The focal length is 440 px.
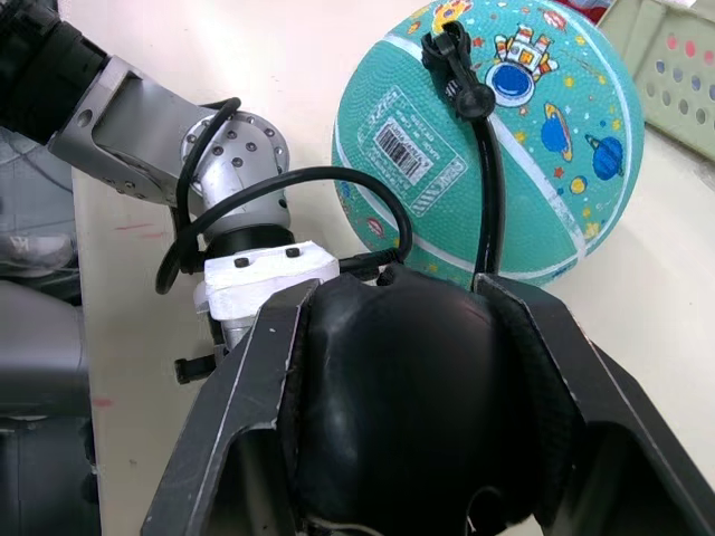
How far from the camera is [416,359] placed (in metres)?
0.067

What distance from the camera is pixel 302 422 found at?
6.6 cm

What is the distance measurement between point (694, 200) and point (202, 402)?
501 mm

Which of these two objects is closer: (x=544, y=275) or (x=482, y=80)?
(x=482, y=80)

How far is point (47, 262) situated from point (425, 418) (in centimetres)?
124.9

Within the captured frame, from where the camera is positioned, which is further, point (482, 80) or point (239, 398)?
point (482, 80)

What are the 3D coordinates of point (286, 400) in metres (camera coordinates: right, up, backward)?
(-0.010, -0.019, -0.062)

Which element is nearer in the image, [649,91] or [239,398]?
[239,398]

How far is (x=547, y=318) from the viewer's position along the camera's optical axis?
0.070 metres

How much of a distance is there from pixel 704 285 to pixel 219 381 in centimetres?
40.9

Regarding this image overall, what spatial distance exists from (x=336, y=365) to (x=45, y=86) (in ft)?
0.698

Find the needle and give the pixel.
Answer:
[454,55]

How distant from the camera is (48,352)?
0.374 metres

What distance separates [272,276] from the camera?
0.170 m

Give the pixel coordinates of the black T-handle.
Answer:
[397,380]

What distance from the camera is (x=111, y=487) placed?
199 millimetres

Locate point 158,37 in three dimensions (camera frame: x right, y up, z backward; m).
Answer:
(-0.195, 0.224, -0.430)

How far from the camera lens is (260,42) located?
45.4 centimetres

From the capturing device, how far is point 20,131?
0.672ft
